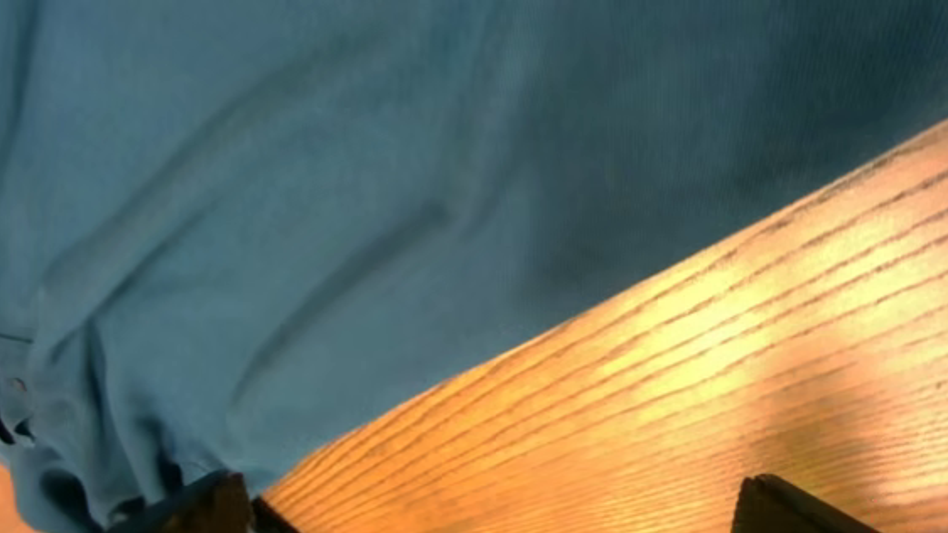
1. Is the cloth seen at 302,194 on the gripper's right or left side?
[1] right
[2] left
[2] left
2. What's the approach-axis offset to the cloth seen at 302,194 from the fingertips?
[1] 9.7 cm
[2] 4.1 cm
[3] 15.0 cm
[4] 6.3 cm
[3] 15.0 cm
